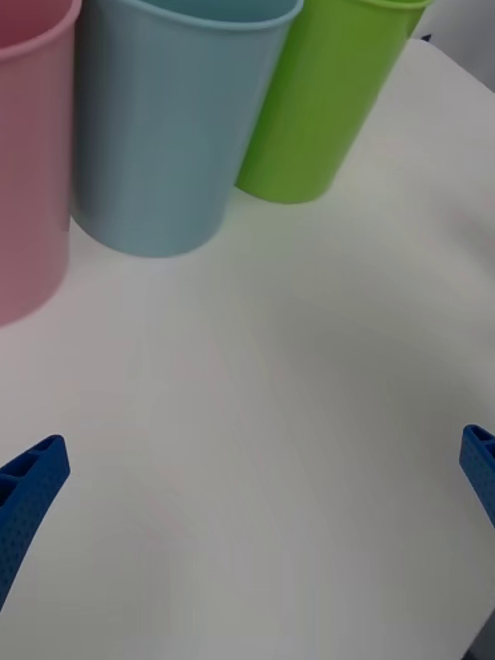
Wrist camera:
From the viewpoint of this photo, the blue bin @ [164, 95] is 32.9 cm away.
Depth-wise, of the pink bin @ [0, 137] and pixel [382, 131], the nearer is the pink bin @ [0, 137].
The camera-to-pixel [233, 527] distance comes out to 35.5 cm.
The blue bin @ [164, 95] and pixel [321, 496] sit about 29.6 cm from each other.
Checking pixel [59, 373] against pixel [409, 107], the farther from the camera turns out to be pixel [409, 107].
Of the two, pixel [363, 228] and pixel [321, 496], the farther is pixel [363, 228].
